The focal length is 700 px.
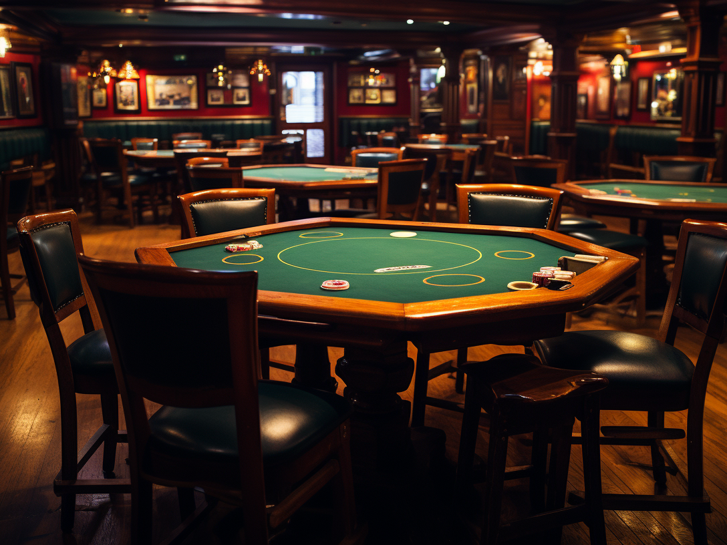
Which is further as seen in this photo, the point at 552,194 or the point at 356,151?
the point at 356,151

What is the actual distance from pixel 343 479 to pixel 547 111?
1406 centimetres

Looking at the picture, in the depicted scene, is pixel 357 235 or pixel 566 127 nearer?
pixel 357 235

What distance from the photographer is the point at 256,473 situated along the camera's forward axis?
5.25 ft

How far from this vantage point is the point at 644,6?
309 inches

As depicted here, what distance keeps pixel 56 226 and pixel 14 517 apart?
98 centimetres

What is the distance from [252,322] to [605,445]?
1947 millimetres

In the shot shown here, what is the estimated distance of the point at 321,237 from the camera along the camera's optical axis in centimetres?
309

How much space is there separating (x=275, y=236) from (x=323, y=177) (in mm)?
3032

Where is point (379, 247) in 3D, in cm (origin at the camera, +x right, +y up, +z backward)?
(6, 10, -285)

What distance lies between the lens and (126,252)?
687 centimetres

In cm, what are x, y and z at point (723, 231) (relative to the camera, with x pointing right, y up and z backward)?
(114, 13, -221)

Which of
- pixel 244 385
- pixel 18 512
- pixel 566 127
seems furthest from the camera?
pixel 566 127

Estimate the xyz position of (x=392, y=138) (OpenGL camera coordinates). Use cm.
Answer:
(41, 189, -991)

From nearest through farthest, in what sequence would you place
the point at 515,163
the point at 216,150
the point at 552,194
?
the point at 552,194 → the point at 515,163 → the point at 216,150

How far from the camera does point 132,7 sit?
7.49 metres

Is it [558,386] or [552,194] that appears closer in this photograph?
[558,386]

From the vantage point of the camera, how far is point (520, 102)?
45.3 ft

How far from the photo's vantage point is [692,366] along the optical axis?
7.25ft

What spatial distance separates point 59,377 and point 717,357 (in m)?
3.35

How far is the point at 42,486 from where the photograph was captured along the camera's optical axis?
102 inches

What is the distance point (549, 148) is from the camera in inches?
386

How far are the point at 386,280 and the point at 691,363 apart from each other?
3.29 ft
